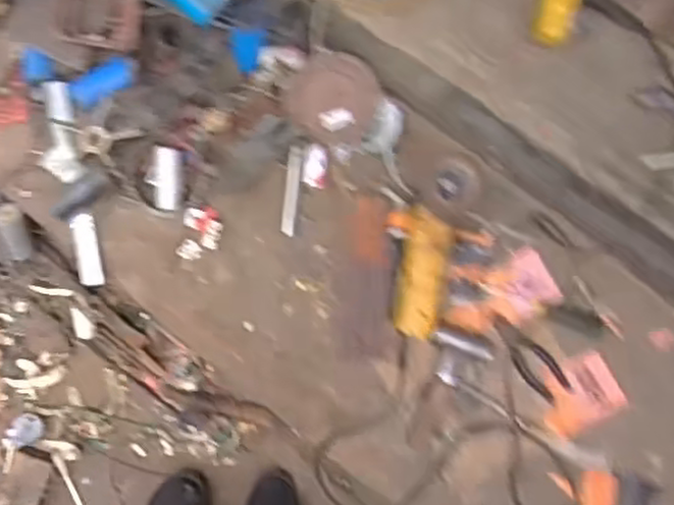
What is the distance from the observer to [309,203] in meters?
1.231

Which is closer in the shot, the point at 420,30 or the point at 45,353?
the point at 420,30

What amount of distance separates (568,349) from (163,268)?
2.243ft

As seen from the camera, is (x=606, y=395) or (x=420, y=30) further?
(x=606, y=395)

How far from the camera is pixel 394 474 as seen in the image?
1.278 m

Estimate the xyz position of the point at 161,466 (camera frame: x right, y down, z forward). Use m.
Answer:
(-0.327, 0.400, 1.325)

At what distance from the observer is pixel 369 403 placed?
1239mm

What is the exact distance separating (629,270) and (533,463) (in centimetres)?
33.5

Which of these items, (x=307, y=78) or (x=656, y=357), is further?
(x=656, y=357)

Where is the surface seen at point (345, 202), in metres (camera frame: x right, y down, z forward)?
(0.005, -0.082, 1.222)

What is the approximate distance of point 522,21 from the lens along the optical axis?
115.6 centimetres

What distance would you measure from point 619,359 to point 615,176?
1.132 ft

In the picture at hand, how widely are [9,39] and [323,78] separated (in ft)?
1.693

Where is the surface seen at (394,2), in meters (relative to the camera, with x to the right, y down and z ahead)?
(0.076, -0.377, 1.143)

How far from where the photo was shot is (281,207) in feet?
4.028

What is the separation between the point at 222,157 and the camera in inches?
47.09

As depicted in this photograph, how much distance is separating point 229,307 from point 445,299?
0.347 m

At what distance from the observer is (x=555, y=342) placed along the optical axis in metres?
1.326

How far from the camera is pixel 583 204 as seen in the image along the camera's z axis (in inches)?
48.03

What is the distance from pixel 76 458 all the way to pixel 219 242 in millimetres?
491

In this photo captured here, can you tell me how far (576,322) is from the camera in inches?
52.10
